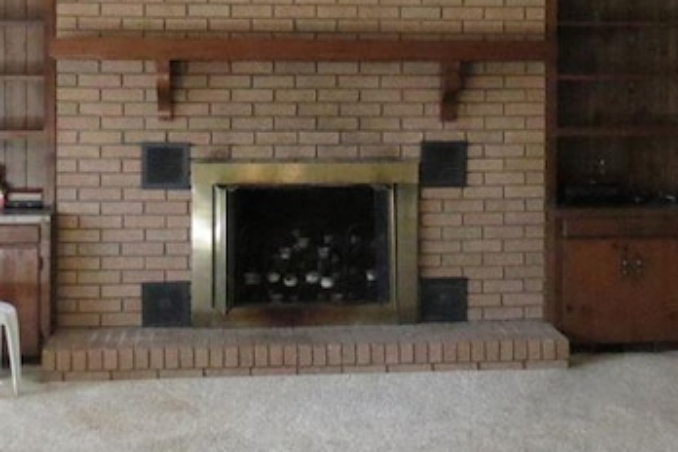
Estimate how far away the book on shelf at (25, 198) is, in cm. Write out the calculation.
Edge pixels: (5, 199), (45, 199)
Real size: about 19.5 cm
Apparent size = 45 - 5 = 40 px
Focal length: about 1050 px
Distance from the camera = focal length * real size / apparent size = 1050 * 19.5 / 40 = 511.9 cm
